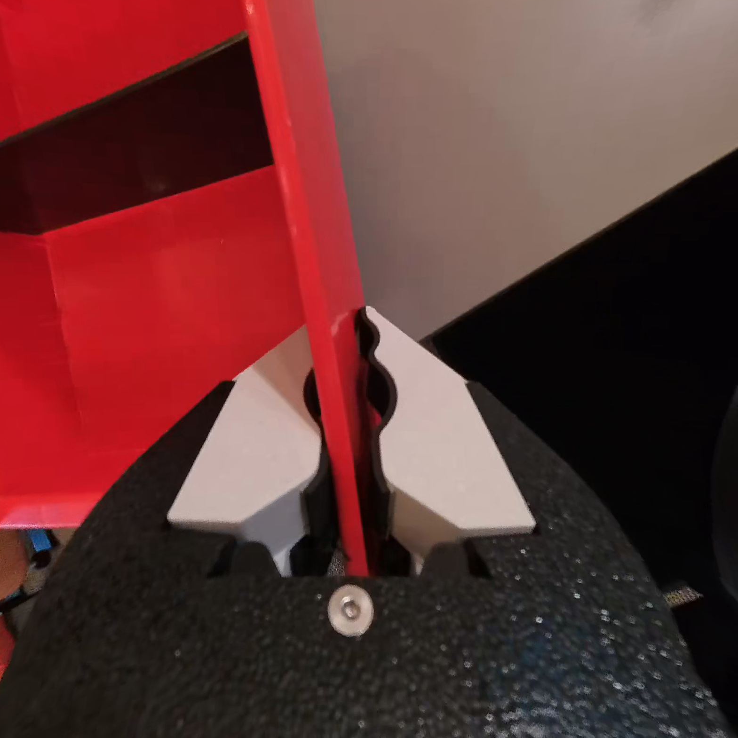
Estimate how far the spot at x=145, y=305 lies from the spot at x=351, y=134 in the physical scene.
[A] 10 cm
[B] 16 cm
B
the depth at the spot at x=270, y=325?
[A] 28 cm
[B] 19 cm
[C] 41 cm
B
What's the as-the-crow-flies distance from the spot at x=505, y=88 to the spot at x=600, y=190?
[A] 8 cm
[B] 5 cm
A
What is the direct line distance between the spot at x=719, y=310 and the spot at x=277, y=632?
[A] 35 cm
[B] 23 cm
A
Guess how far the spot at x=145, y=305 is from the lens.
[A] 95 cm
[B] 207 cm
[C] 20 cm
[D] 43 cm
C
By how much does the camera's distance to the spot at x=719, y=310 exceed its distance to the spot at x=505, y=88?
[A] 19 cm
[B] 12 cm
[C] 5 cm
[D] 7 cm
D
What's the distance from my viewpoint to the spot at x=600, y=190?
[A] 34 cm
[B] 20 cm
B
